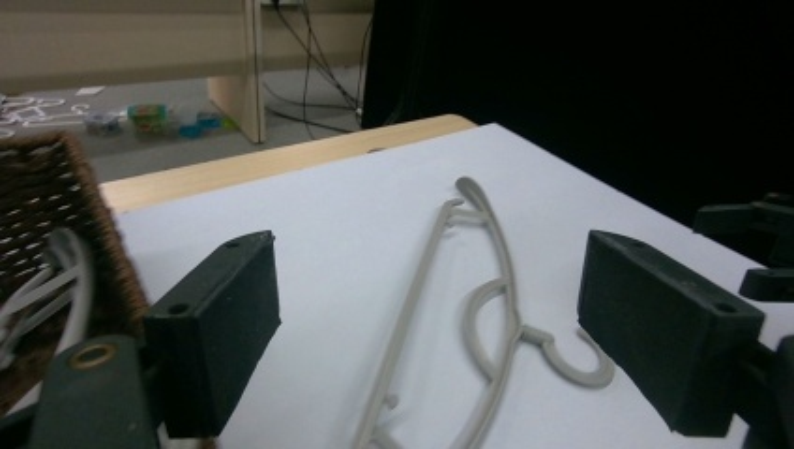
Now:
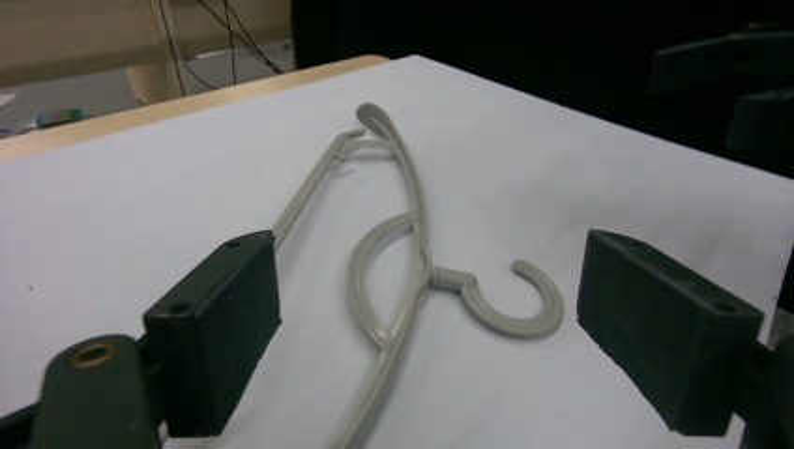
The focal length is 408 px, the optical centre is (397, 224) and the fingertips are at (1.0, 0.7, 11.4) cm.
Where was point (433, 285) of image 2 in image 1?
[523, 338]
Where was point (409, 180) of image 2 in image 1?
[500, 248]
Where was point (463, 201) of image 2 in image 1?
[540, 270]
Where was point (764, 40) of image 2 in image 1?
[777, 212]
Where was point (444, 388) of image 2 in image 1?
[533, 413]
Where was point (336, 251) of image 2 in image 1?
[450, 301]
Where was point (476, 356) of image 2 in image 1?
[553, 394]
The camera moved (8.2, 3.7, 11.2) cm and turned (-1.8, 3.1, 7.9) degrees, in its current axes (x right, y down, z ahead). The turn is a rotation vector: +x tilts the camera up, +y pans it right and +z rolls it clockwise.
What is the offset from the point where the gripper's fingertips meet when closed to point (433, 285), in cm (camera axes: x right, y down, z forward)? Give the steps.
Match in image 1: (523, 338)
Lens distortion: small
With the camera's turn undone = (523, 338) rotated by (1.8, -3.1, -7.9) degrees = (512, 306)
Parallax in x = 512 - 433 = 79 px
Pixels from centre = 512 - 397 = 115 px
Depth = (focal length * move right - pixels from centre * move ahead) / parallax = (408 * 8.2 - 115 * 11.2) / 79 = (3345.6 - 1288) / 79 = 2057.6 / 79 = 26.0 cm
Right of the camera = (x - centre x) * depth / focal length = (433 - 397) * 26.0 / 408 = 2.3 cm
Down from the camera = (y - centre y) * depth / focal length = (285 - 224) * 26.0 / 408 = 3.9 cm
From the fingertips = (right, down, depth) - fingertips = (2.3, 3.9, 26.0) - (1.0, 0.7, 11.4) = (1.3, 3.2, 14.6) cm
Between the fingers? no
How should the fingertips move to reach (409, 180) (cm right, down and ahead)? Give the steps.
Match in image 1: (500, 248)
Lens distortion: small
With the camera's turn undone = (500, 248) rotated by (1.8, -3.1, -7.9) degrees = (478, 222)
Parallax in x = 478 - 409 = 69 px
Pixels from centre = 478 - 397 = 81 px
Depth = (focal length * move right - pixels from centre * move ahead) / parallax = (408 * 8.2 - 81 * 11.2) / 69 = (3345.6 - 907.2) / 69 = 2438.4 / 69 = 35.3 cm
Right of the camera = (x - centre x) * depth / focal length = (409 - 397) * 35.3 / 408 = 1.0 cm
Down from the camera = (y - centre y) * depth / focal length = (180 - 224) * 35.3 / 408 = -3.8 cm
From the fingertips = (right, down, depth) - fingertips = (1.0, -3.8, 35.3) - (1.0, 0.7, 11.4) = (0.0, -4.5, 23.9) cm
Between the fingers? no
